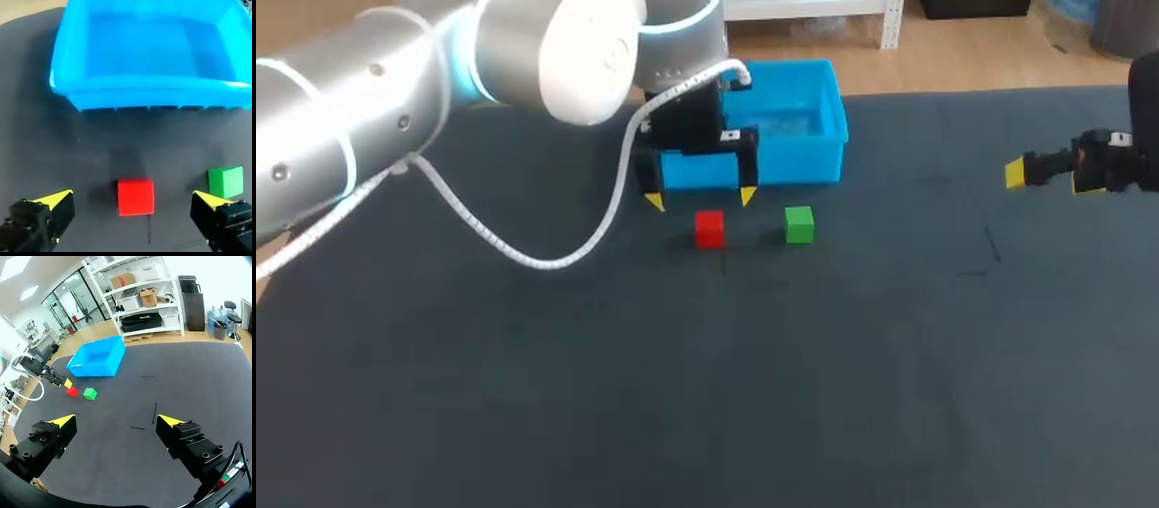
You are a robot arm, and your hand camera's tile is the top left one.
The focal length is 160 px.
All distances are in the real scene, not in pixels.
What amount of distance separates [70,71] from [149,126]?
0.315ft

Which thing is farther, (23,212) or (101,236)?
(101,236)

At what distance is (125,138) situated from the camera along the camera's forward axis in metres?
0.165

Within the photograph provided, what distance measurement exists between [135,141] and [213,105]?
9.9 centimetres

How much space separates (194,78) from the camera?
10.4 centimetres

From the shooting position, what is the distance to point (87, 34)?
18.4cm

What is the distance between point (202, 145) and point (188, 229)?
99 mm

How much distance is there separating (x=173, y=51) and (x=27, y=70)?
0.630 feet

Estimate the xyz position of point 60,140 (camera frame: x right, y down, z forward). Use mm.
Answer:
(-69, 15, 162)

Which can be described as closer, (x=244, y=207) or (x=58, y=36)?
(x=244, y=207)

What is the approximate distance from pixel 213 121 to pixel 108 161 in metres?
0.129

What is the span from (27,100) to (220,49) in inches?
10.75

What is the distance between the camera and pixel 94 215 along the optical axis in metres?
0.147

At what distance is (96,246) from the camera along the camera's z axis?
5.45 inches

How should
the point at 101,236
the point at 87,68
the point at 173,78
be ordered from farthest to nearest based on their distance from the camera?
the point at 87,68 > the point at 101,236 > the point at 173,78

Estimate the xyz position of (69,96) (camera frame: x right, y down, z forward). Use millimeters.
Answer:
(-45, -24, 124)

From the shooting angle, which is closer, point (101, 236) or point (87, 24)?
point (101, 236)

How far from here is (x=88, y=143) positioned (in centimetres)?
16.3

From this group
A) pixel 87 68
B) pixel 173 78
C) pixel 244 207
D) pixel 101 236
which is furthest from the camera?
pixel 87 68

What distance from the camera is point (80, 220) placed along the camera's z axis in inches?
5.70

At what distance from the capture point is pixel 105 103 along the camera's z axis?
0.150 meters

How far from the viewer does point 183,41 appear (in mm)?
192

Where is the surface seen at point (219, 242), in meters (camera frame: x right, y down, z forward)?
(0.040, 0.050, 0.048)
